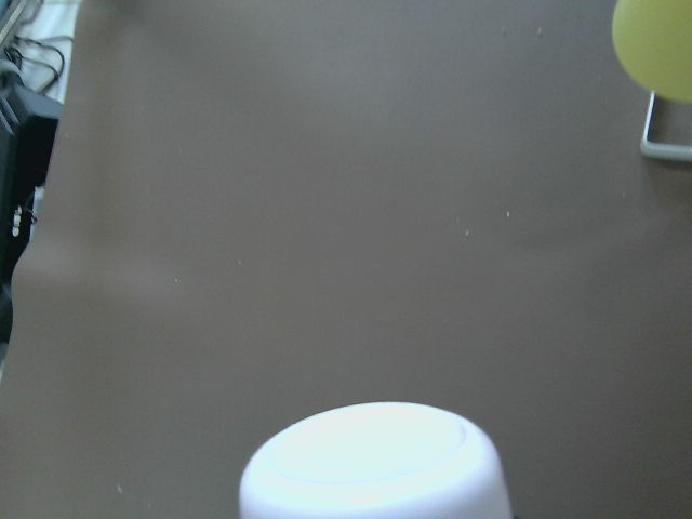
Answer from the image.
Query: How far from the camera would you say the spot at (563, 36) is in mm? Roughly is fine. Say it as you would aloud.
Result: Three hundred twenty-one millimetres
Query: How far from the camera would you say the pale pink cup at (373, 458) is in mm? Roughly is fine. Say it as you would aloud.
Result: One hundred forty-nine millimetres
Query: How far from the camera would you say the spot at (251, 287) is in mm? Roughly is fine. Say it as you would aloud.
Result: Four hundred six millimetres
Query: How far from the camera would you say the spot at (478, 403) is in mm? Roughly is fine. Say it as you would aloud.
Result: Three hundred twenty-six millimetres
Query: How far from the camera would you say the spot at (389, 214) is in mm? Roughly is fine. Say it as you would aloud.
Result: Three hundred sixty-two millimetres
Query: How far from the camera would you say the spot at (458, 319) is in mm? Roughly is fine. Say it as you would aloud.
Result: Three hundred thirty-six millimetres
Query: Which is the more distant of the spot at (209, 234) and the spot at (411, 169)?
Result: The spot at (209, 234)
